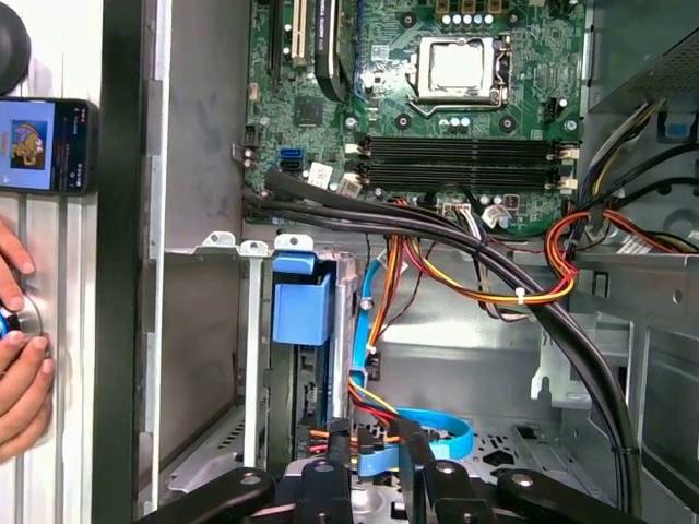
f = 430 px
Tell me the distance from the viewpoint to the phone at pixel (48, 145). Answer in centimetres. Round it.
36 centimetres
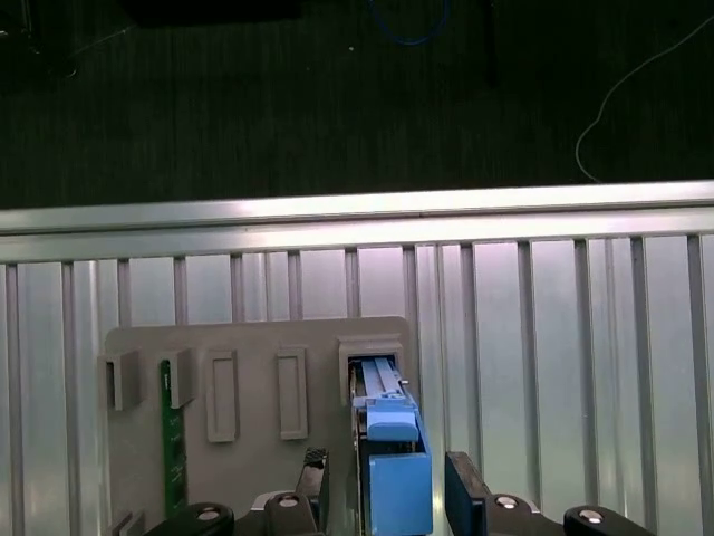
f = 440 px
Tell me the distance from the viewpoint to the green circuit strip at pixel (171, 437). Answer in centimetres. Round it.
28 centimetres
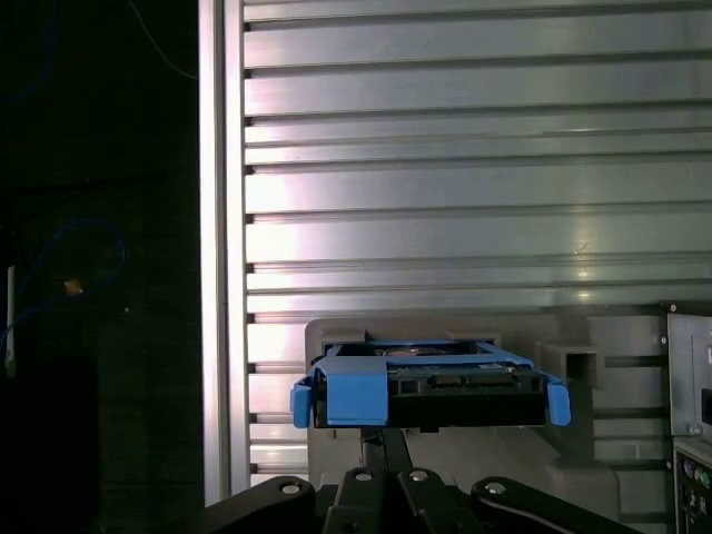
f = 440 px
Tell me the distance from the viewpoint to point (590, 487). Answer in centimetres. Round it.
20 centimetres
